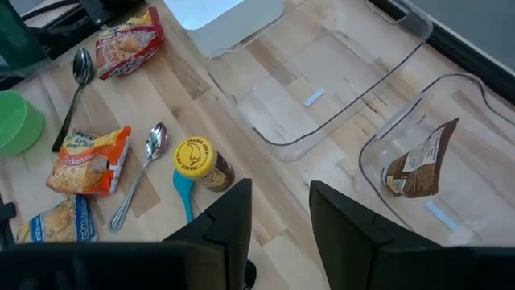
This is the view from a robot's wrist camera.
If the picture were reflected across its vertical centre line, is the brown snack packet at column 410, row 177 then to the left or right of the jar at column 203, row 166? left
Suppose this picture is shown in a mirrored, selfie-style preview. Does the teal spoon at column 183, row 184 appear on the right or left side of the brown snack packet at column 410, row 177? right
